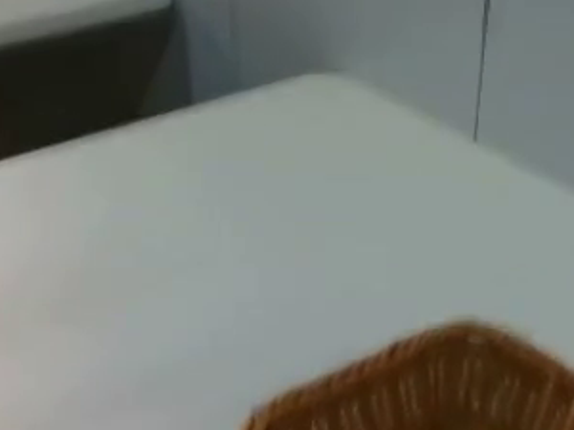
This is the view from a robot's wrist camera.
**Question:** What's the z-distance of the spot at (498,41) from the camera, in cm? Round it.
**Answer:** Roughly 105 cm.

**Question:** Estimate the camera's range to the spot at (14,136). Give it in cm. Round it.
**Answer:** Looks like 152 cm.

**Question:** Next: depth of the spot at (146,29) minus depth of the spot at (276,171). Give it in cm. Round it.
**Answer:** Looks like 50 cm.

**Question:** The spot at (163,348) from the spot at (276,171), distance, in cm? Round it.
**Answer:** Roughly 29 cm in a straight line.

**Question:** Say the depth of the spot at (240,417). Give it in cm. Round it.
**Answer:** Maybe 74 cm.

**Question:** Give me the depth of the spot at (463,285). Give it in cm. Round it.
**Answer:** Roughly 88 cm.

